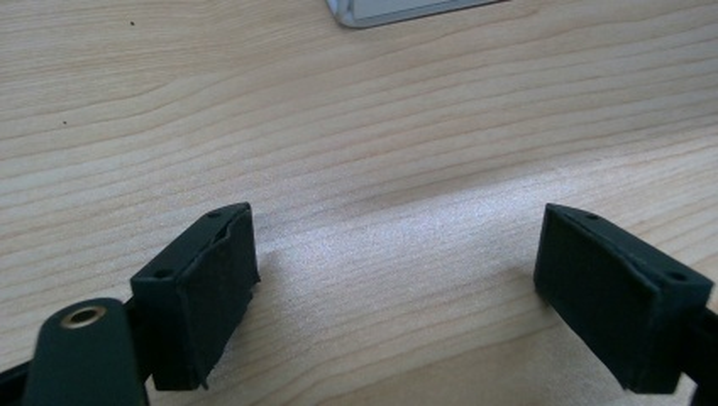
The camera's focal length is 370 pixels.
<question>How far back from the lens is pixel 368,212?
(a) 7.8 cm
(b) 11.3 cm</question>
<answer>(b)</answer>
<question>nearer the camera? pixel 288,237 or pixel 554,269
(a) pixel 554,269
(b) pixel 288,237</question>
<answer>(a)</answer>
<question>How much further from the lens than pixel 19,249 is pixel 469,95?
(a) 1.3 cm
(b) 2.9 cm
(c) 0.6 cm
(d) 0.3 cm</question>
<answer>(b)</answer>
